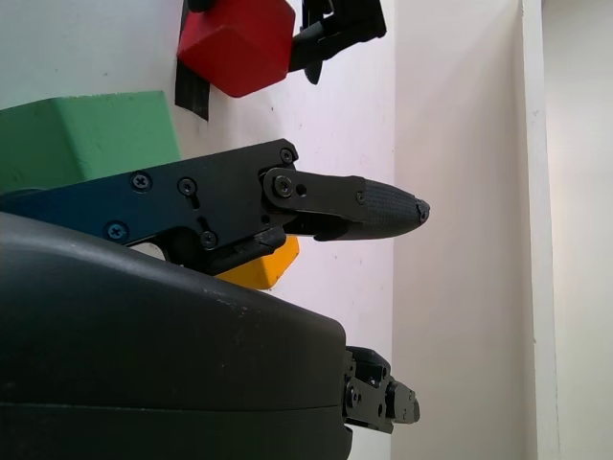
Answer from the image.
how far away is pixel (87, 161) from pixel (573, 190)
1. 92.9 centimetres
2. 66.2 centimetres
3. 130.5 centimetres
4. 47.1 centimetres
1. 92.9 centimetres
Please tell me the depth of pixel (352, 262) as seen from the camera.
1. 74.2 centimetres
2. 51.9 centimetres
2. 51.9 centimetres
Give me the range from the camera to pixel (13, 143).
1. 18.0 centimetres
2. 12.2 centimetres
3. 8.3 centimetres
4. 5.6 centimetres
2. 12.2 centimetres
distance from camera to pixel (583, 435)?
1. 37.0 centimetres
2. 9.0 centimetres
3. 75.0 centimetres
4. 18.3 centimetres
3. 75.0 centimetres
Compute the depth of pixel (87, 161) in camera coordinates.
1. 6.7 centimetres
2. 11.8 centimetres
2. 11.8 centimetres
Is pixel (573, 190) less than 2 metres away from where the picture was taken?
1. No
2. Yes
2. Yes
